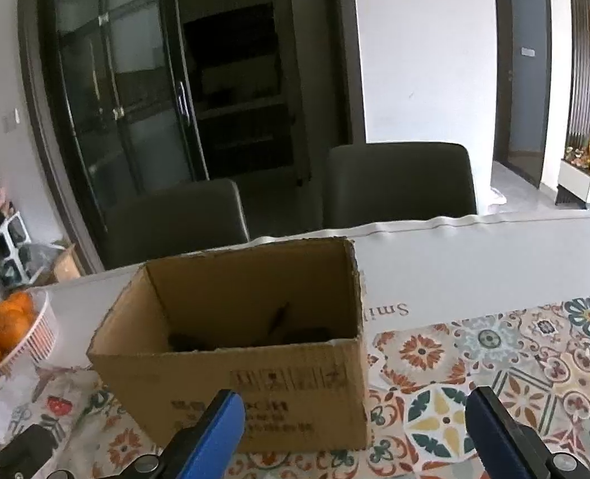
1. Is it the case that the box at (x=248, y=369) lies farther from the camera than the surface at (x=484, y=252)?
No.
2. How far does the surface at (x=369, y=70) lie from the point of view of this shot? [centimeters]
Somewhere near 124.8 centimeters.
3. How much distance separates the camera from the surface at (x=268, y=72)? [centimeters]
Its depth is about 295.5 centimeters.
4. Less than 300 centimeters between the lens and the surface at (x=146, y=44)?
Yes.
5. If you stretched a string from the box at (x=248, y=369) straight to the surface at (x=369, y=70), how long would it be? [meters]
I'd say 1.321 meters.
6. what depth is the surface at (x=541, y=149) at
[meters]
2.354 meters or so.
